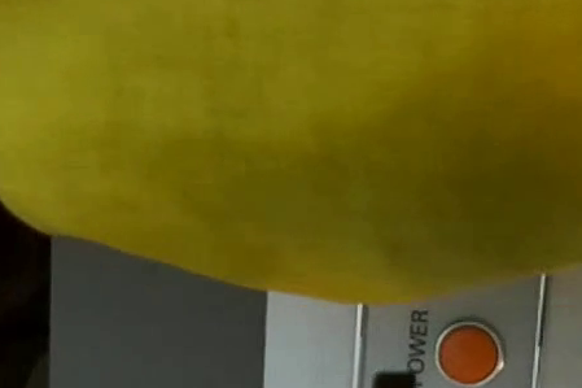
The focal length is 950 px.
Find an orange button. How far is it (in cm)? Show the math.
Location: (469, 353)
Endpoints: (437, 362), (500, 346)
Size in the image = sqrt((500 - 437)^2 + (362 - 346)^2) = 65 px
Actual size ≈ 1.7 cm
Depth = focal length * actual size / size in the image = 950 * 1.7 / 65 = 24.8 cm
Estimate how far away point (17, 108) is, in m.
0.163
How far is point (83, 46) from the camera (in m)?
0.149
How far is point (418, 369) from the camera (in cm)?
24.7
